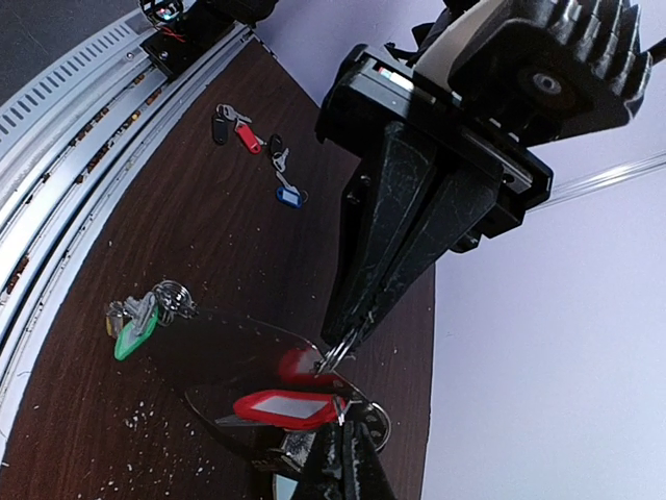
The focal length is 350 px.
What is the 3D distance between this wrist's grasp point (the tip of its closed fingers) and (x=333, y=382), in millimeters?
22

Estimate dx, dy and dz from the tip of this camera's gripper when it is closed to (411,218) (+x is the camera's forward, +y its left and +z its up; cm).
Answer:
(2.5, -2.3, 6.4)

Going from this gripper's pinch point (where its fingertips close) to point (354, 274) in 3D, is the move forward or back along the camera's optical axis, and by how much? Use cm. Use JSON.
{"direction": "forward", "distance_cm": 2.6}

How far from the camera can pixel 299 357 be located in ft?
0.382

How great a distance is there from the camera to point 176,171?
364 mm

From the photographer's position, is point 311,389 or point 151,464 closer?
point 311,389

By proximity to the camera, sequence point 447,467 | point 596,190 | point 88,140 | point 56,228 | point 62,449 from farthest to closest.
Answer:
point 596,190, point 447,467, point 88,140, point 56,228, point 62,449

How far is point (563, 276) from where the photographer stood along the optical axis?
681 millimetres

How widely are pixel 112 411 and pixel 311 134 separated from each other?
0.526m

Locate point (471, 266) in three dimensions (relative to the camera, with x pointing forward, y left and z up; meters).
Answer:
(0.855, -0.342, -0.048)

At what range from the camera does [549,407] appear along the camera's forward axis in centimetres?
54.8

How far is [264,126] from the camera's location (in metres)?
0.511

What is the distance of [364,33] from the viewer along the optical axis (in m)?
0.581

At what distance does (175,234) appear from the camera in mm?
347

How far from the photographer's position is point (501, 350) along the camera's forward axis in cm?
68.4

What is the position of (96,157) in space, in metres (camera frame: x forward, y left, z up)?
(0.287, 0.239, 0.088)

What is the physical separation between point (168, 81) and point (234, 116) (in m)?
0.110

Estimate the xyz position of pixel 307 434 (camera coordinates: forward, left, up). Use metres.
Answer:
(0.400, 0.038, -0.235)

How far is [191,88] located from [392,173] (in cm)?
40.8

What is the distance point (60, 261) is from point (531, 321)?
31.64 inches

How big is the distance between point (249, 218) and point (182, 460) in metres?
0.294

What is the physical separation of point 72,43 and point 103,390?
36.1 cm

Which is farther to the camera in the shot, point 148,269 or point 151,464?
point 148,269

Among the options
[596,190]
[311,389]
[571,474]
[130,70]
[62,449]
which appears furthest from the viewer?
[596,190]

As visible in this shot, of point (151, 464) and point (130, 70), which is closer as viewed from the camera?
point (151, 464)

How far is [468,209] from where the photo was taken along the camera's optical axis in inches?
4.64

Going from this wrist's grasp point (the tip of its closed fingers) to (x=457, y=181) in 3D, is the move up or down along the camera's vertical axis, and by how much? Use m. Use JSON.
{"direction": "up", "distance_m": 0.077}
